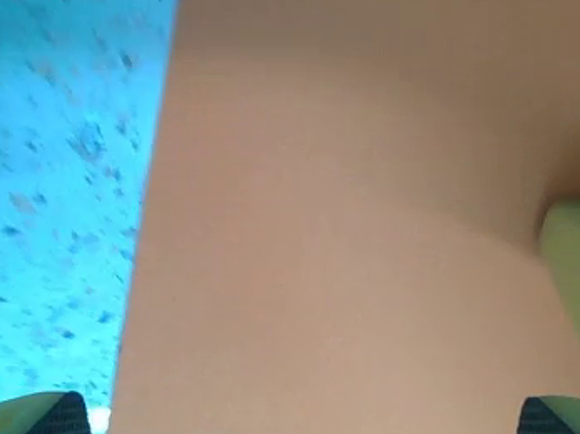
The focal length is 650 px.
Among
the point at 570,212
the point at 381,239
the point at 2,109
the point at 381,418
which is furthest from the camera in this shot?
the point at 381,418

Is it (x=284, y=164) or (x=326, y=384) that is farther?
(x=326, y=384)

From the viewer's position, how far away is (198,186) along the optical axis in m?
0.157

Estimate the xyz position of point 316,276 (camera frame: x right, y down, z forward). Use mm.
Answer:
(7, 16, 177)

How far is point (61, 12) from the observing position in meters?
0.132

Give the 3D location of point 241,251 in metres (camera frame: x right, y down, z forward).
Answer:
(-0.012, 0.009, 0.166)

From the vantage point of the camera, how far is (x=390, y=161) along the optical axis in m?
0.170

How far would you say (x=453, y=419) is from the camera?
20.9 cm

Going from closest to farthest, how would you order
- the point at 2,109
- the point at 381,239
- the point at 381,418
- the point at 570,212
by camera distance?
the point at 2,109
the point at 570,212
the point at 381,239
the point at 381,418

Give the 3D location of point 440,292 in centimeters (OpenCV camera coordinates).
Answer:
(4.3, 2.2, 18.6)

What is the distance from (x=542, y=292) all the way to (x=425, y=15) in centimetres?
8.5

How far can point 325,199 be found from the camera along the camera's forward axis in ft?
0.560

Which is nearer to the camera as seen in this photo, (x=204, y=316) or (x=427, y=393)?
(x=204, y=316)

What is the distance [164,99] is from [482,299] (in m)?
0.106

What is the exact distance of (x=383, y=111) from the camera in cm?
16.5

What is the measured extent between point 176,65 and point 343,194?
5.5 centimetres

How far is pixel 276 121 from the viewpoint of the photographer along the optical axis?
0.161 metres

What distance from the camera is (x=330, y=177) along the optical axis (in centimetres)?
16.9

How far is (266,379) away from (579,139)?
4.08 inches

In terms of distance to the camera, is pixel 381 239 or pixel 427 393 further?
pixel 427 393

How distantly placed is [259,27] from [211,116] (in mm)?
24

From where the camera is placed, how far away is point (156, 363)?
162 millimetres

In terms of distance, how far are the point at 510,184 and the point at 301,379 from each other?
0.257 ft
